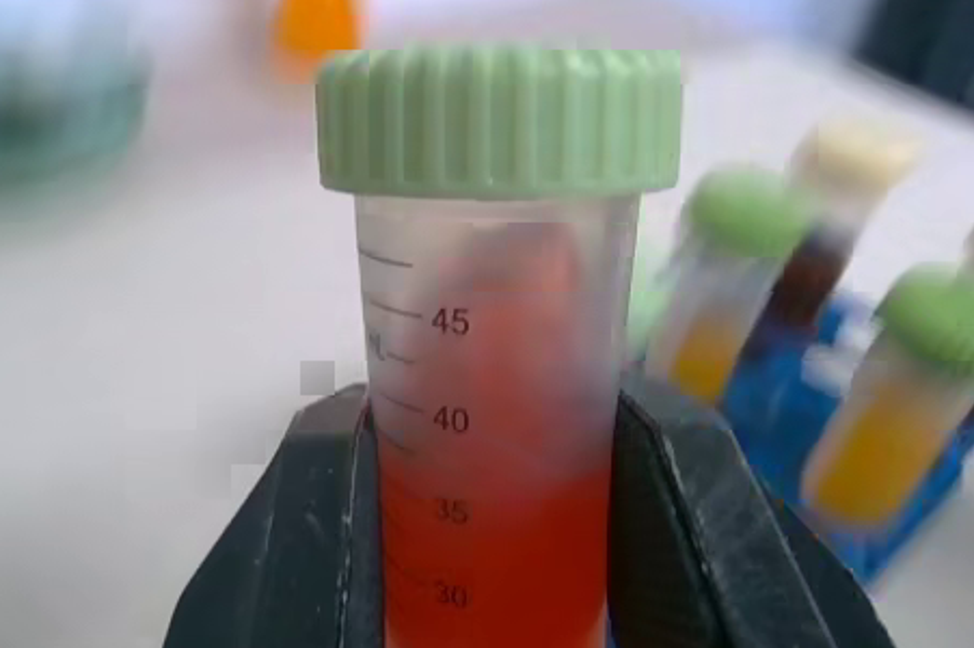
From the image, the width of the green cap at (506, 122) is estimated at 11mm.
At full length, the green cap at (506, 122) measures close to 30mm.
Relative to the camera, the green cap at (506, 122) sits at a depth of 65mm.
